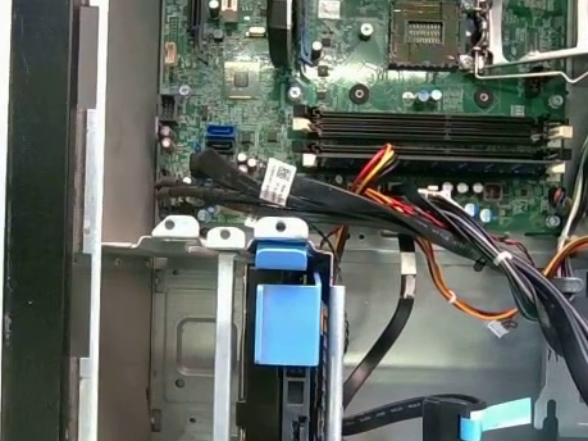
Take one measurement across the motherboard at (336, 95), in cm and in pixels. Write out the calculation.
True size ≈ 24.2 cm
Edges: (160, 94), (565, 97)
Apparent size = sqrt((565 - 160)^2 + (97 - 94)^2) = 405 px
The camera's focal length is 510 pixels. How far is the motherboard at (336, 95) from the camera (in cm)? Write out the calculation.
Depth = focal length * true size / apparent size = 510 * 24.2 / 405 = 30.5 cm
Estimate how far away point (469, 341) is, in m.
0.321
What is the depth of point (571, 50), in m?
0.280
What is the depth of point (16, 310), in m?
0.149
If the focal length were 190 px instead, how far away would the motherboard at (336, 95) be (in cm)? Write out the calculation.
Depth = focal length * true size / apparent size = 190 * 24.2 / 405 = 11.4 cm
